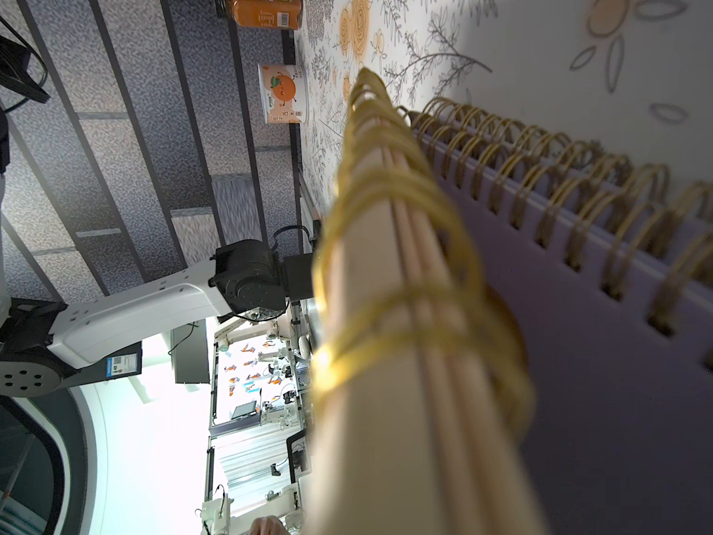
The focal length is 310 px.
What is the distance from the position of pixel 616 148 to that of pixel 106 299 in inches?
19.28

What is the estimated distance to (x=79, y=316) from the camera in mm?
380

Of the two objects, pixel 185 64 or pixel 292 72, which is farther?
pixel 185 64

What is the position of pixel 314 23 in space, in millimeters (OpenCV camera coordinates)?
(-46, -258, 355)

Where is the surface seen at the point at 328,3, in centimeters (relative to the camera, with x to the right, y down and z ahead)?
(-2.5, -23.1, 29.3)

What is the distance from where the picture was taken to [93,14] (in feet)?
1.56

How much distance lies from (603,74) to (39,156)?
2.543 ft

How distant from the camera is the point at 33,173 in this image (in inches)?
22.25

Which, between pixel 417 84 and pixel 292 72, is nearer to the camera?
pixel 417 84

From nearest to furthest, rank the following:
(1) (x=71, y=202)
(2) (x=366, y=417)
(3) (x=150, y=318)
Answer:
(2) (x=366, y=417), (3) (x=150, y=318), (1) (x=71, y=202)

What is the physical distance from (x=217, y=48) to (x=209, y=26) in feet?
0.10

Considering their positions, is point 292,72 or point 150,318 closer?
point 150,318

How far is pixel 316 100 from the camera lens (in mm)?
407

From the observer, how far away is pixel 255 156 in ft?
2.15

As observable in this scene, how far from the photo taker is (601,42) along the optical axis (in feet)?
0.24

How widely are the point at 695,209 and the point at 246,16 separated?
1.590ft

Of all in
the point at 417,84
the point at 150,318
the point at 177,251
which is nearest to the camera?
the point at 417,84

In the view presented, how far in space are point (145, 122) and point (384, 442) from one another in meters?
0.69

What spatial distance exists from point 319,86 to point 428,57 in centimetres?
27.2

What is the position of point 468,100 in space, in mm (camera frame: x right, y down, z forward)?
(45, -62, 123)

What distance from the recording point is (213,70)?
554 mm

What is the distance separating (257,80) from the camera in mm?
580

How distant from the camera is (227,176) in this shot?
26.03 inches
